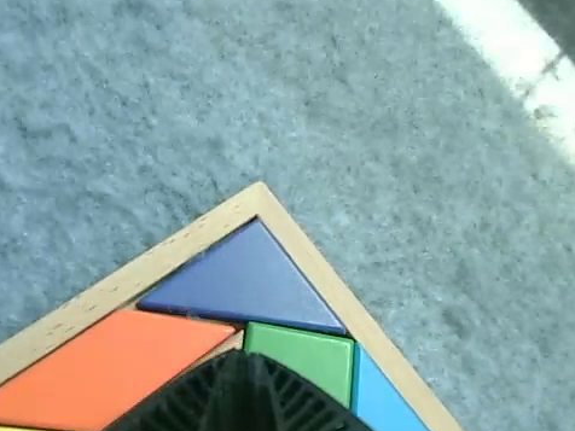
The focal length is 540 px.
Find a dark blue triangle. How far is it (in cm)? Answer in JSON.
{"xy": [243, 281], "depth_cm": 17.0}
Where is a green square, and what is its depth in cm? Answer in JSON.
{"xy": [297, 355], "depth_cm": 16.6}
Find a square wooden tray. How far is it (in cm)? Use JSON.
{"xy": [280, 220], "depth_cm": 18.0}
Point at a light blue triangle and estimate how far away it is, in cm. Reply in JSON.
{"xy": [389, 409], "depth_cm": 17.0}
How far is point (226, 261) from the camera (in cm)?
17.0
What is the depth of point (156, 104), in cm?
19.0
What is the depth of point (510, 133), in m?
0.232
